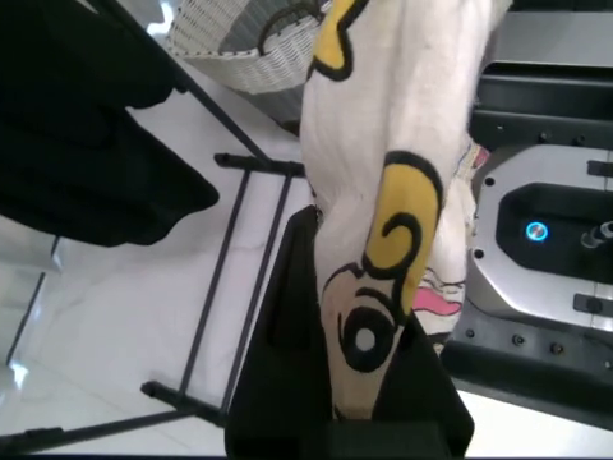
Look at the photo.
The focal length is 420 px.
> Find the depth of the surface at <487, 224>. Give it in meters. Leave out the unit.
0.34
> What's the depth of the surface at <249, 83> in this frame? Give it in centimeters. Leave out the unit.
91
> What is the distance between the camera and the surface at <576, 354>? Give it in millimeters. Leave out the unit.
322
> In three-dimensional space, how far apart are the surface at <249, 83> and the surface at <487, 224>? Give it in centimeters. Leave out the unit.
70
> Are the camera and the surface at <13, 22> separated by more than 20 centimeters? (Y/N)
Y
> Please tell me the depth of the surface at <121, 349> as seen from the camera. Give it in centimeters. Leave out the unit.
128
